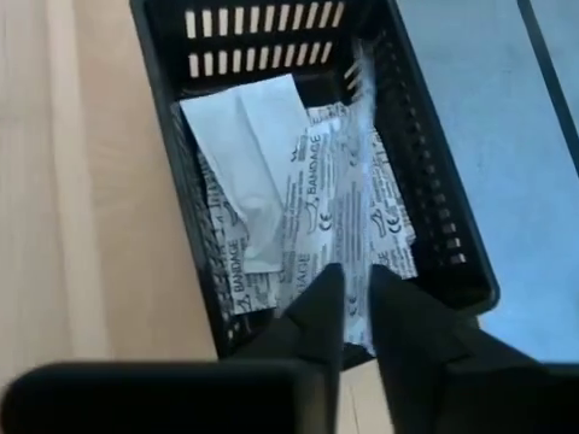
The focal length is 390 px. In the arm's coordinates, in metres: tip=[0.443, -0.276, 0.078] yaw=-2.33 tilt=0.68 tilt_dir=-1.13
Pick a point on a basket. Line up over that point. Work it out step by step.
Basket: pixel (221, 44)
Going straight down, the gripper lands at: (294, 299)
Offset right in the picture ≈ -0.042 m
Offset up in the picture ≈ 0.107 m
Picture right, in the arm's axes = (cos(yaw), sin(yaw)) = (cos(-2.33), sin(-2.33)) = (-0.688, -0.725)
Picture up, in the arm's axes = (-sin(yaw), cos(yaw)) = (0.725, -0.688)
Move = offset right · picture right + offset up · picture up = -0.042 · (-0.688, -0.725) + 0.107 · (0.725, -0.688) = (0.106, -0.043) m
Goal = tip + move = (0.443, -0.276) + (0.106, -0.043) = (0.549, -0.319) m
Distance to move = √(0.106² + (-0.043)²) = 0.114 m
Lined up before moving (within 0.02 m)? 0.114 ≥ 0.02, so no
